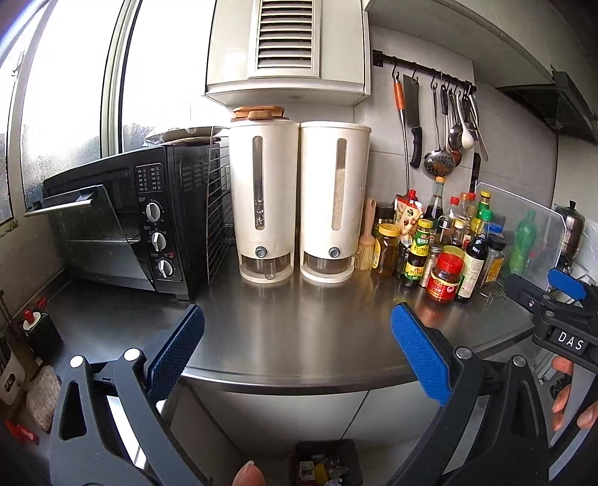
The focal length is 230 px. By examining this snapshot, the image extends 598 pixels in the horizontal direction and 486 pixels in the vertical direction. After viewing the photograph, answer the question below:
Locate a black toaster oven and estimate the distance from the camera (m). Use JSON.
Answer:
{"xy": [123, 228], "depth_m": 0.411}

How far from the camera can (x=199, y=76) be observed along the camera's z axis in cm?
45.4

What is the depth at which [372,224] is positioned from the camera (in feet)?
2.025

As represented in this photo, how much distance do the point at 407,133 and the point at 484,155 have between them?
0.307 meters

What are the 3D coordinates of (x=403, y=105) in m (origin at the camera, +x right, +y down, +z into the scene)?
(0.304, -0.397, 0.538)

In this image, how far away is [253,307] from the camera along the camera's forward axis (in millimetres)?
496

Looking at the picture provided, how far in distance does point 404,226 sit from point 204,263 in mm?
545

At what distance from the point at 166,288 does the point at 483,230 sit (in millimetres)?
782

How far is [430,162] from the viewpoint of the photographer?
1.953 ft

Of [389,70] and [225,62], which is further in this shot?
[389,70]

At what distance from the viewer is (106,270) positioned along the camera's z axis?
0.453 metres

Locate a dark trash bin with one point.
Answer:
(328, 464)

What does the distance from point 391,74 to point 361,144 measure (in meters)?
0.332

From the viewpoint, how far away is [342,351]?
38.2cm

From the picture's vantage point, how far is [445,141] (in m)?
0.553

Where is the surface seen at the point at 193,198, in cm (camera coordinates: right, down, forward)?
(-24.9, -10.0, 49.7)

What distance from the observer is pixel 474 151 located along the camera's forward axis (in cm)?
64.5

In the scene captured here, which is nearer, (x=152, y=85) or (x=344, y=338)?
(x=344, y=338)

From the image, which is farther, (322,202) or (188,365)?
(322,202)

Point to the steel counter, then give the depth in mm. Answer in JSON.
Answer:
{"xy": [299, 322], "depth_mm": 457}
